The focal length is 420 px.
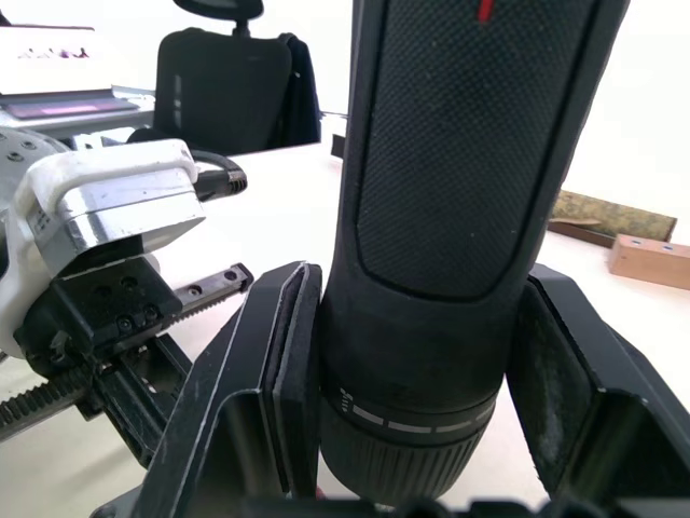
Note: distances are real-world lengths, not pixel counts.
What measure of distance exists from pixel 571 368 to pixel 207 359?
5.5 centimetres

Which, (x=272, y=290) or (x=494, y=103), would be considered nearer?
(x=494, y=103)

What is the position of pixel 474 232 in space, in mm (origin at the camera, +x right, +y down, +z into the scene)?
(19, -3, 62)

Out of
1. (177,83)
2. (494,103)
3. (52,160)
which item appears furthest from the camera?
(177,83)

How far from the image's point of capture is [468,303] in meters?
0.067

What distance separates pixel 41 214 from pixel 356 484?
0.103 metres

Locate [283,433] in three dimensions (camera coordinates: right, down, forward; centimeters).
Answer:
(-0.9, 2.6, 6.0)

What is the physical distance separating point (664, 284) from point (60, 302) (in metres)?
0.524

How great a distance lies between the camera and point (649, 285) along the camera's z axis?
1.428 feet

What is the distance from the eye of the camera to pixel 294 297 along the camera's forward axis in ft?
0.257

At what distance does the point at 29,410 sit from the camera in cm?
13.7

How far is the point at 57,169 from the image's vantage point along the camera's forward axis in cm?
10.5

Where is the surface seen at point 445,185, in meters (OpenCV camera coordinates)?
(0.014, -0.010, 0.060)

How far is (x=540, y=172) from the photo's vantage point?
60mm

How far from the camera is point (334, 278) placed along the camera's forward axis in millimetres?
74

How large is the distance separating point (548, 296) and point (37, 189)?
0.120 meters

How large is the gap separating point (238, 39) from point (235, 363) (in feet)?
3.373

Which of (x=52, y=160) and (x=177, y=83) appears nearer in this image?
(x=52, y=160)

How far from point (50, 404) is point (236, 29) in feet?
3.396

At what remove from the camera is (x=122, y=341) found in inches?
5.72

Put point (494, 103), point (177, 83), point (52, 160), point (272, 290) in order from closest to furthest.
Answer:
point (494, 103)
point (272, 290)
point (52, 160)
point (177, 83)

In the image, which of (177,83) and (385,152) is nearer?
(385,152)

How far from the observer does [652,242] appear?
45.2 cm
